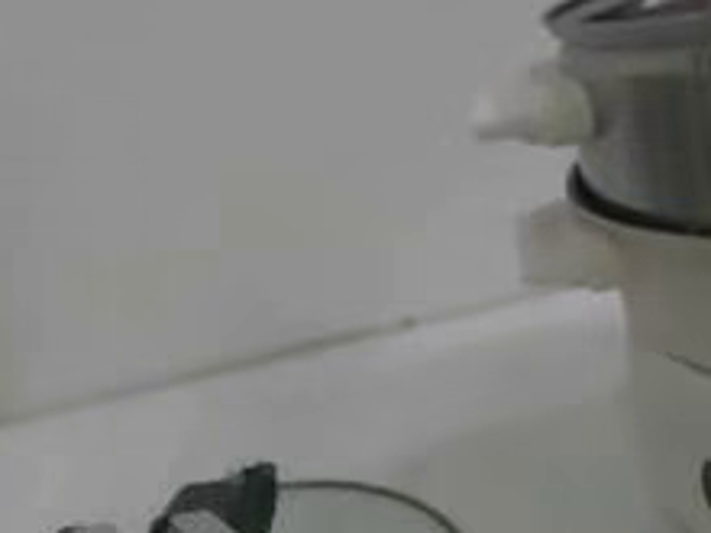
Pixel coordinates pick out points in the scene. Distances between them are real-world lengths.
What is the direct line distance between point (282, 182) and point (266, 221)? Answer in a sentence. The segment joining point (282, 182) and point (266, 221) has a length of 0.030 metres.
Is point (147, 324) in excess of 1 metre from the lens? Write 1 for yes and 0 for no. 0
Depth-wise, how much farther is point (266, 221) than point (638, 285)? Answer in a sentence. Measured from the camera, point (266, 221) sits behind point (638, 285) by 0.366 metres.
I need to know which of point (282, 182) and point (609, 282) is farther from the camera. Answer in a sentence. Comparing point (282, 182) with point (609, 282), the object at greater depth is point (282, 182).
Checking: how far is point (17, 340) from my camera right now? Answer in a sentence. From where the picture was taken, point (17, 340) is about 0.790 metres away.
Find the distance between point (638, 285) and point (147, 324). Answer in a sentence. A straight line from point (638, 285) to point (147, 324) would be 0.468 metres long.
